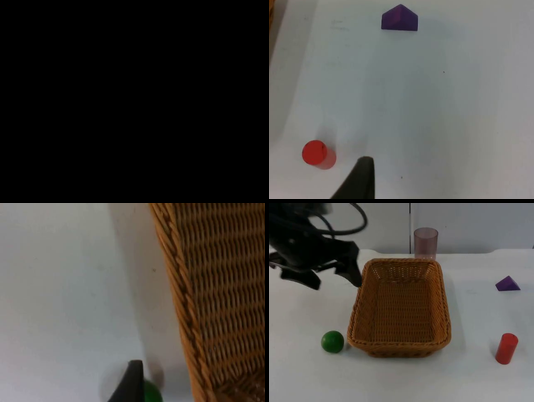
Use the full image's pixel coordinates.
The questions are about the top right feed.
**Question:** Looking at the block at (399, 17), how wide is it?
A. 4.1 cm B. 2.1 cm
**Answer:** A

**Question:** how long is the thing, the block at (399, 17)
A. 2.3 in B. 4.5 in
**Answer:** A

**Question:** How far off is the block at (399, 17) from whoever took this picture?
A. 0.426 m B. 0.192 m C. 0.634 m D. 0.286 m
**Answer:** A

